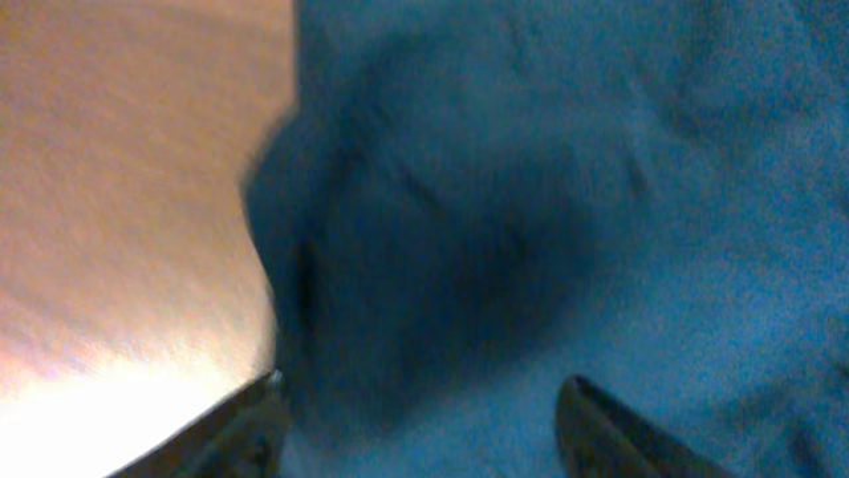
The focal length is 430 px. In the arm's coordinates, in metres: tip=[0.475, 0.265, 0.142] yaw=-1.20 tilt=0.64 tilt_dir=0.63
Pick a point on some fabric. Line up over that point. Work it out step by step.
Fabric: at (547, 186)
Going straight down, the gripper lands at: (471, 350)
Gap right in the image ≈ 0.042 m
Gap up in the image ≈ 0.090 m
Image right, in the arm's axes = (cos(yaw), sin(yaw)) = (cos(-1.20), sin(-1.20)) = (0.362, -0.932)
Image up, in the arm's axes = (-sin(yaw), cos(yaw)) = (0.932, 0.362)
Move = gap right × image right + gap up × image up = 0.042 × (0.362, -0.932) + 0.090 × (0.932, 0.362) = (0.099, -0.007) m
New position = tip + move = (0.475, 0.265) + (0.099, -0.007) = (0.574, 0.258) m
Length of the move = √(0.099² + (-0.007)²) = 0.099 m
Already lined up (within 0.02 m)? 0.099 ≥ 0.02, so no
